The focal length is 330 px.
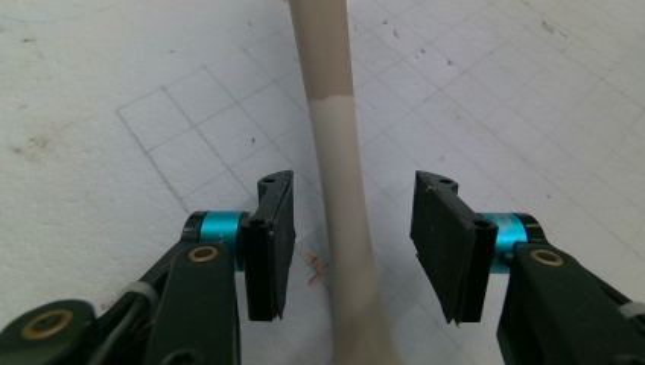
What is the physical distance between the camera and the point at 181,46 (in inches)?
5.75

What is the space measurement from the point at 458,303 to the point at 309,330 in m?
0.047

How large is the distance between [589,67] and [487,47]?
56mm

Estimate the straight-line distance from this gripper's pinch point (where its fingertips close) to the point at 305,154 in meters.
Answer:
0.028

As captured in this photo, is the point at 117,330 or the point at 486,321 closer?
the point at 117,330

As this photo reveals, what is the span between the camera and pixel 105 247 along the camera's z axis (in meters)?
0.104

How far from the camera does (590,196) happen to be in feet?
0.440

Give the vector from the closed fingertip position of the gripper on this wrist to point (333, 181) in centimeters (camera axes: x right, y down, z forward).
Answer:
(-0.5, -0.8, 0.8)

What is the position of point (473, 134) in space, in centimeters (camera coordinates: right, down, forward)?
(6.5, -2.1, 14.2)

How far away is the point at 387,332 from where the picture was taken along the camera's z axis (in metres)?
0.102

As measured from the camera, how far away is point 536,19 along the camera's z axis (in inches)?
7.36

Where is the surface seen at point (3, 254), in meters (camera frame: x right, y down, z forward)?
(-0.096, 0.022, 0.099)

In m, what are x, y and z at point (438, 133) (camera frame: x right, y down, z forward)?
(0.049, -0.021, 0.140)

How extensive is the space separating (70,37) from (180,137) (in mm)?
73

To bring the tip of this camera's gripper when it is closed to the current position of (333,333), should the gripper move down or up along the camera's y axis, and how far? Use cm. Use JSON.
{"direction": "down", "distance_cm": 3.9}

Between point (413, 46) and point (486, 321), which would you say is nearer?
point (486, 321)

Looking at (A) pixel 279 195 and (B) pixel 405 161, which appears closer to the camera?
(A) pixel 279 195

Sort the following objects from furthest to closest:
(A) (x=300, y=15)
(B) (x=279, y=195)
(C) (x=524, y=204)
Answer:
1. (A) (x=300, y=15)
2. (C) (x=524, y=204)
3. (B) (x=279, y=195)

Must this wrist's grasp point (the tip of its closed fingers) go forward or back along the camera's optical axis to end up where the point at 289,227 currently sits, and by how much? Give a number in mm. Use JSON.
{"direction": "back", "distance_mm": 26}

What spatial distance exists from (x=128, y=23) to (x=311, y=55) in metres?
0.085

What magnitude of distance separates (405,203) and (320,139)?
0.041m

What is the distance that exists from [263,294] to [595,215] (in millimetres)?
135

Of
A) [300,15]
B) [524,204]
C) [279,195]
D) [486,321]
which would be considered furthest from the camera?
[300,15]

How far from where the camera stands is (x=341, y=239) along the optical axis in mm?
112

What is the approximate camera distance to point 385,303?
106 mm

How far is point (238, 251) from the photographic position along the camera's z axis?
7.4cm

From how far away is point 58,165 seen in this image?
0.375ft
